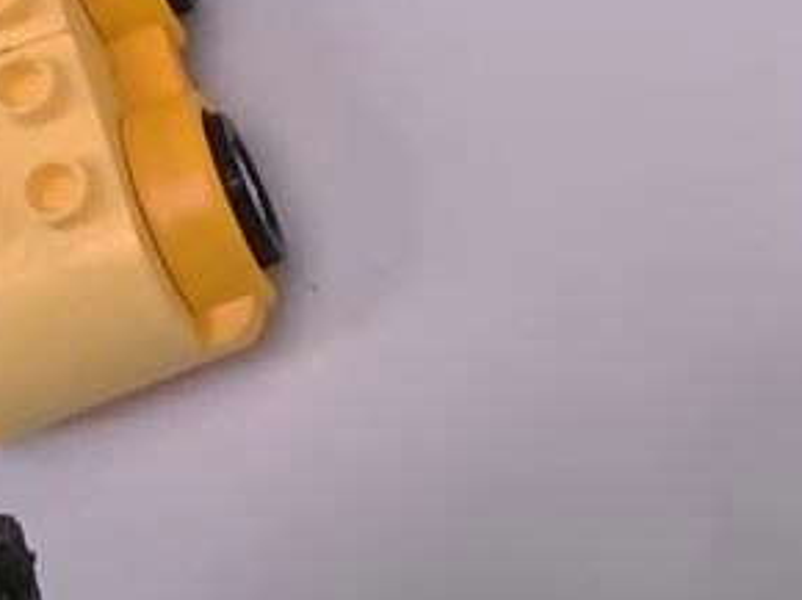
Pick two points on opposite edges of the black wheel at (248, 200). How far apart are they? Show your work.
True size: about 2.5 cm
Edges: (210, 113), (276, 262)
Size in pixels = sqrt((276 - 210)^2 + (262 - 113)^2) = 163 px
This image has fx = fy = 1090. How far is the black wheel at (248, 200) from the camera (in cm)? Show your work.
Depth = focal length * true size / size in pixels = 1090 * 2.5 / 163 = 16.7 cm
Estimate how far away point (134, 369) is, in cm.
15.7
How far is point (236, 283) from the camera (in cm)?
16.0
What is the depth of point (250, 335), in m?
0.167
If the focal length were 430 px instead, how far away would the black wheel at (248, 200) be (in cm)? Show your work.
Depth = focal length * true size / size in pixels = 430 * 2.5 / 163 = 6.6 cm
